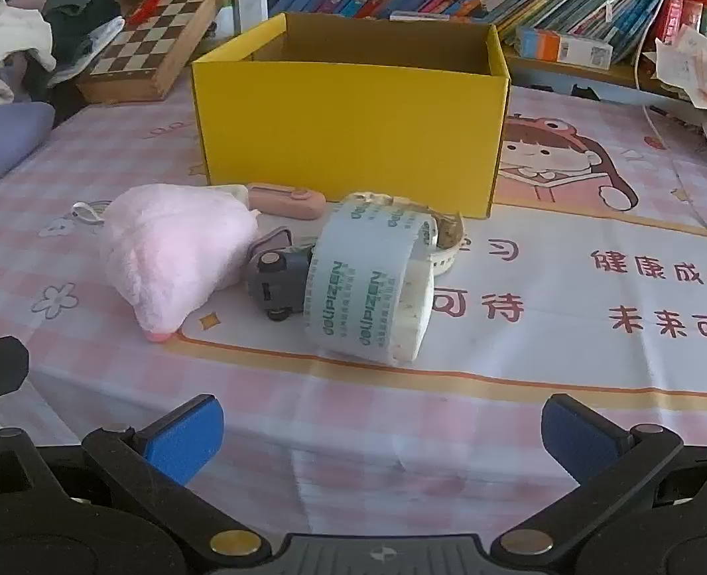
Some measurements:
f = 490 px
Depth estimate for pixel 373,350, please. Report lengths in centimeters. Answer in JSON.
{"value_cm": 24.0}
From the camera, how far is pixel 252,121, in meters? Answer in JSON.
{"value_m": 0.364}
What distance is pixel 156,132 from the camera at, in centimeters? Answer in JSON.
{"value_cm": 52.4}
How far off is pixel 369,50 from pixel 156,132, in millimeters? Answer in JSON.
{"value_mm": 259}
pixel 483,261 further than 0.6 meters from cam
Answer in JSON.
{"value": false}
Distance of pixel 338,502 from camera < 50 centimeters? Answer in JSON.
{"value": true}
